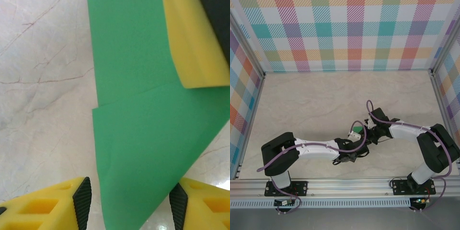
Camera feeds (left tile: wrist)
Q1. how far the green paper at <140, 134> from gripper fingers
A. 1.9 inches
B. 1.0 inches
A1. B

